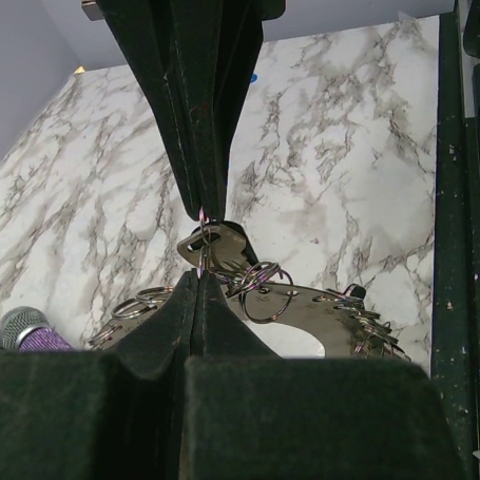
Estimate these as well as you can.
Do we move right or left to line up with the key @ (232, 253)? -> right
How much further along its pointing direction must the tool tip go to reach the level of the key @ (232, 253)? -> 0.4in
